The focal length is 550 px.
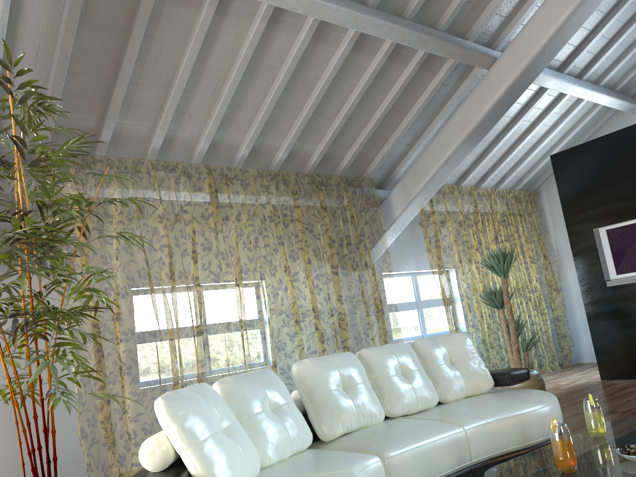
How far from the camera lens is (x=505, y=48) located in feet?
18.3

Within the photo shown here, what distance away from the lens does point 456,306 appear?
1246 centimetres

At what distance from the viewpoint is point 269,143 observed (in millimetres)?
5304

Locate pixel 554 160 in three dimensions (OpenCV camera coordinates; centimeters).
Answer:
(278, -91, 645)

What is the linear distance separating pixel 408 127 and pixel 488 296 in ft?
6.43

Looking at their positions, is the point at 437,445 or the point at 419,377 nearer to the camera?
the point at 437,445

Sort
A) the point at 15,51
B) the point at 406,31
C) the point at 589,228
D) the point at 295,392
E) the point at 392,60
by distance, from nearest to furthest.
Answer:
the point at 295,392 < the point at 15,51 < the point at 406,31 < the point at 392,60 < the point at 589,228

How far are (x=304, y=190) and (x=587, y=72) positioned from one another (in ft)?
18.6

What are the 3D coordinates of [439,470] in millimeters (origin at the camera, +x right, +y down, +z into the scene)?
(572, 1092, 2593)

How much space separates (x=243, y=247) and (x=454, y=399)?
7.40 meters

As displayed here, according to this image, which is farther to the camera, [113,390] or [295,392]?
[113,390]

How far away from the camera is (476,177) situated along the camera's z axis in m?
7.51

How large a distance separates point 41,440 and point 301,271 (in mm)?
6268

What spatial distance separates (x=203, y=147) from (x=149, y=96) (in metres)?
0.72

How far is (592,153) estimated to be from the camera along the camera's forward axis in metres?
6.10

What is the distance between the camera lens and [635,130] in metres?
5.76

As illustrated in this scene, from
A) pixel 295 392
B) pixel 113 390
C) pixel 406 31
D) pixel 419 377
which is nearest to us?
pixel 295 392

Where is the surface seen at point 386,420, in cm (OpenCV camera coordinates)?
(38, 102, 309)

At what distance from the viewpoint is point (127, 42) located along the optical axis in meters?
3.86

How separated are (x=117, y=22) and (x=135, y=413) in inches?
272

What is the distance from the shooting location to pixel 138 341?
9.24 m

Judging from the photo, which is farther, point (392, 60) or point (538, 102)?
point (538, 102)

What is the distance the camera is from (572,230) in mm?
6295
